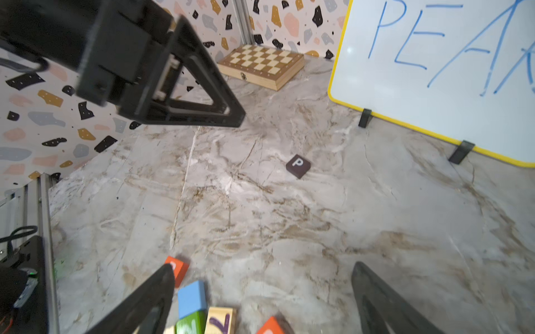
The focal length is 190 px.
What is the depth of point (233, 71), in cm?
54.5
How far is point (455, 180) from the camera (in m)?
0.259
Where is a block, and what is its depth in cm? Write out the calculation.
Location: (192, 297)
Edge pixels: (178, 301), (205, 298)
Apparent size = sqrt((205 - 178)^2 + (301 - 298)^2) = 27 px
Real size: about 3.4 cm
Distance from the camera = focal length * real size / apparent size = 190 * 3.4 / 27 = 23.9 cm
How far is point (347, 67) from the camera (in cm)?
34.3
